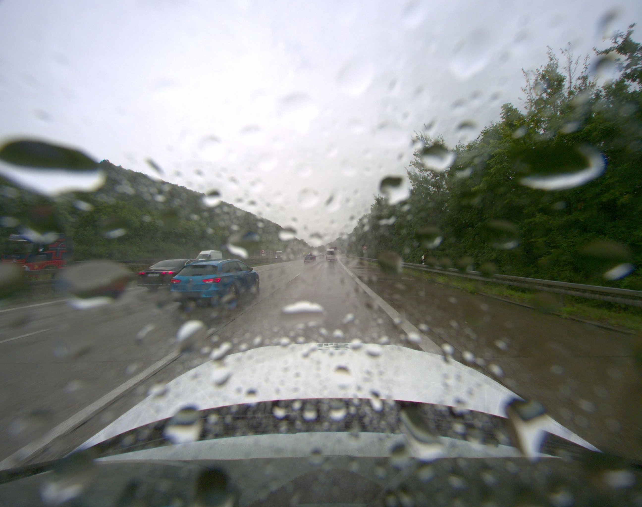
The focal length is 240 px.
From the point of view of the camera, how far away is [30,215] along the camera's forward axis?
31.2 meters

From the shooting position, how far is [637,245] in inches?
303

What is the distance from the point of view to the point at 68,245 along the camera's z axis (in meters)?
21.5

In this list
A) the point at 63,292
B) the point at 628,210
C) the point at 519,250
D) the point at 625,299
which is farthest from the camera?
the point at 519,250

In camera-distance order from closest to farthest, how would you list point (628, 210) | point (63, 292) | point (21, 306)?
point (21, 306) < point (628, 210) < point (63, 292)

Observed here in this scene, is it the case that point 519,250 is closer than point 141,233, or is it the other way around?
point 519,250

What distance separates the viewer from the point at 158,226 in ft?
183

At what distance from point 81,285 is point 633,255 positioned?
22054mm

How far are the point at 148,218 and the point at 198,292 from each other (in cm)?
5711

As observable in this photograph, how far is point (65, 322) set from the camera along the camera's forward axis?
5668 millimetres

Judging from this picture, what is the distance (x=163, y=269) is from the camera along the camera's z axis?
5923 millimetres

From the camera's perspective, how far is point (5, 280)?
8.93m

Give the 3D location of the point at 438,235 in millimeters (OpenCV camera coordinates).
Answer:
(10447, -1489, 22198)

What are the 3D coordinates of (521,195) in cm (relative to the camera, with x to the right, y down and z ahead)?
(1138, -325, 1396)

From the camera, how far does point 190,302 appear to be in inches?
232

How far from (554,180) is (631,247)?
4846 mm

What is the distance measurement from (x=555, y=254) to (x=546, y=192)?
4.03m

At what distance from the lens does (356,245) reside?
4446cm

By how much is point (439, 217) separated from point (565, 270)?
39.1ft

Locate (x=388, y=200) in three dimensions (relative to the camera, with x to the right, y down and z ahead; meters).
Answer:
(10.39, -8.29, 39.35)

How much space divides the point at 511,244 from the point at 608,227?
161 inches

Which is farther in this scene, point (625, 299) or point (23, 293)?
point (23, 293)
